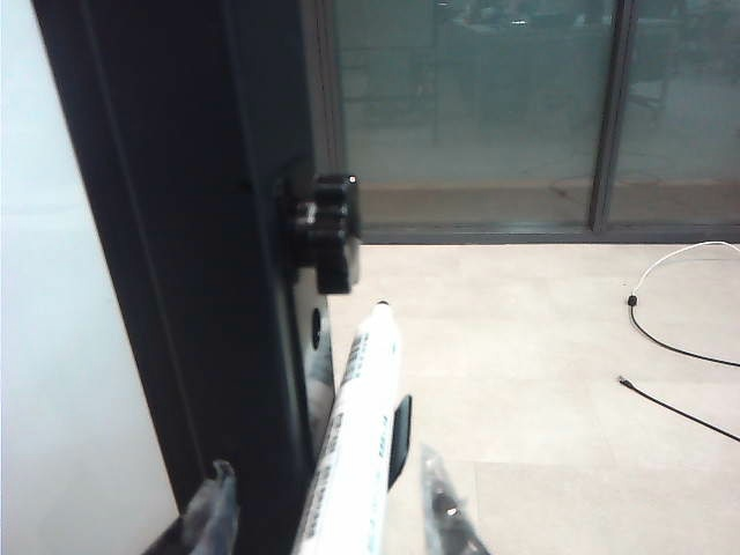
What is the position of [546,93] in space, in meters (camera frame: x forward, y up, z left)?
(1.933, 0.669, -0.621)

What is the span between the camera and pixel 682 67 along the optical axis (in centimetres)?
184.7

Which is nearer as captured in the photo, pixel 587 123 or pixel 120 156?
pixel 120 156

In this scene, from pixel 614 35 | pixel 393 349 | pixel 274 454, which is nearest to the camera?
pixel 274 454

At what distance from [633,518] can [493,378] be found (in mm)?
483

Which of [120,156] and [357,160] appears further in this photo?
[357,160]

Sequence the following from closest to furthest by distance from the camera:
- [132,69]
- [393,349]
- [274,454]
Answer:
[132,69], [274,454], [393,349]

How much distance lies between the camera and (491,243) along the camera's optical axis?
2200mm

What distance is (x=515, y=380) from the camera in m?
1.416

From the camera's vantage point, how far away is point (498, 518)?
40.89 inches

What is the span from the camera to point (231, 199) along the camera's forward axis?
7.8cm

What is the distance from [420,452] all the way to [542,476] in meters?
0.267

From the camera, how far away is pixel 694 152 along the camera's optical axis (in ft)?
6.493

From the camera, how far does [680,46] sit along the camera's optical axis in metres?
1.818

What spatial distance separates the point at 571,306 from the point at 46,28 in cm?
181.8

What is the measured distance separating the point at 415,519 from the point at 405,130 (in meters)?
1.439

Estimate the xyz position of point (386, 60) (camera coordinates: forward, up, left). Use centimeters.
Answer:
(191.6, 78.2, -3.7)

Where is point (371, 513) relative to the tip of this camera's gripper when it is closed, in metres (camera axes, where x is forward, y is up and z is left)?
(0.002, -0.007, -0.008)

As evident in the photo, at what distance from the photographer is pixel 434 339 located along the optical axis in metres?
1.607

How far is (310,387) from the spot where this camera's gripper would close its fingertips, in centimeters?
1.9

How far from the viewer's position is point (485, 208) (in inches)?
85.07

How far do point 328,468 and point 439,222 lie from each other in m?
2.132

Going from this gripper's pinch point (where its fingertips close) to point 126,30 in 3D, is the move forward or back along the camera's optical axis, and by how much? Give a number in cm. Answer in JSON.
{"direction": "back", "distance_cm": 2.6}

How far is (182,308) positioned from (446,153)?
2058mm

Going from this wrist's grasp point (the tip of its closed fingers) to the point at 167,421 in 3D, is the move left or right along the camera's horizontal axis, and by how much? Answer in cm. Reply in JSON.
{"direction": "left", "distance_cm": 3.4}

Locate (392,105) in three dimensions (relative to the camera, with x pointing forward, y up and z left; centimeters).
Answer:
(199.2, 64.4, -6.0)

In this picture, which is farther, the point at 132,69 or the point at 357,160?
the point at 357,160
